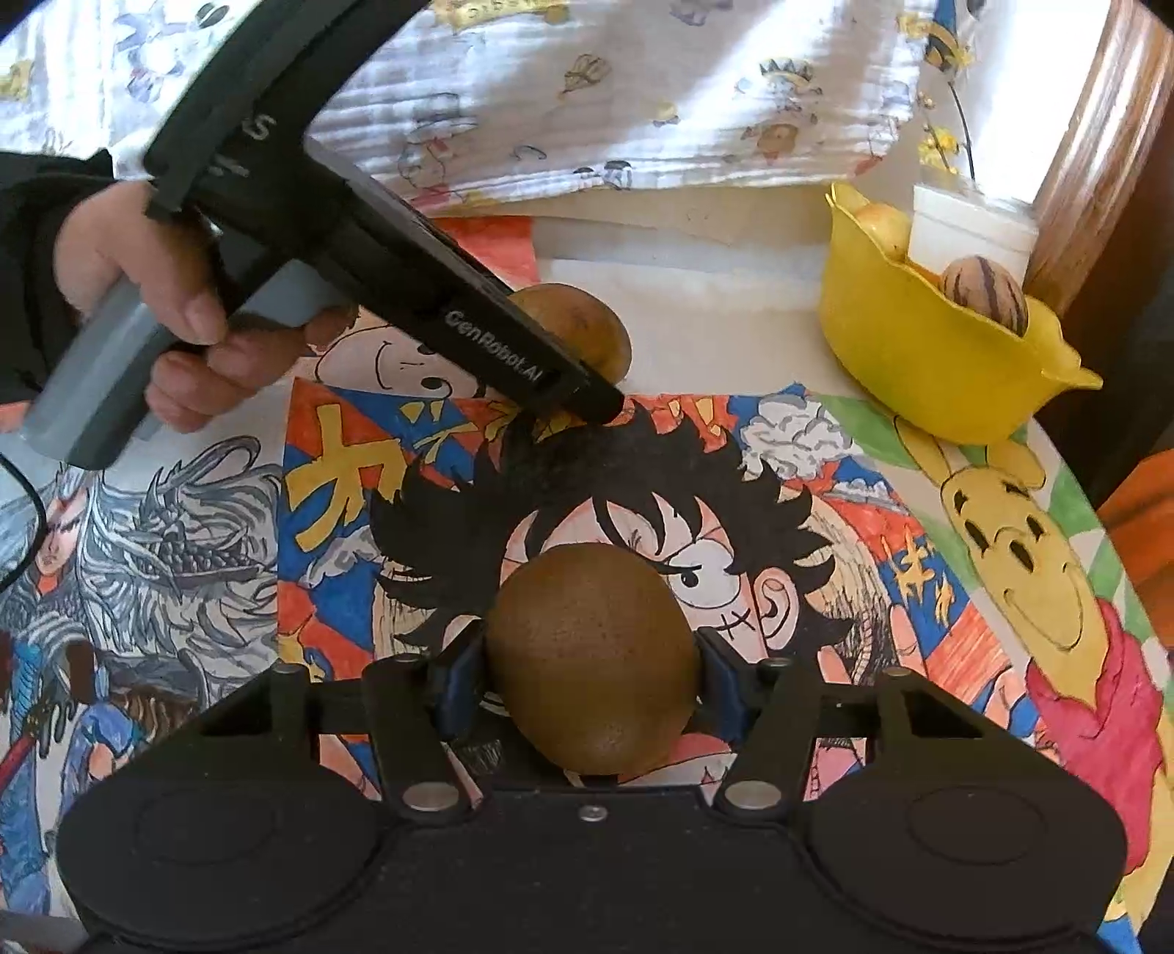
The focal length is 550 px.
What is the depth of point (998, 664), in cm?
17.3
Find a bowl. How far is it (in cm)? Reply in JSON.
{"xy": [932, 360], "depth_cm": 24.8}
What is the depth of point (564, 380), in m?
0.16
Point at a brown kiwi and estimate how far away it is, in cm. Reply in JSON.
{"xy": [591, 657], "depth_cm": 11.7}
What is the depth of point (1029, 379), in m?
0.22
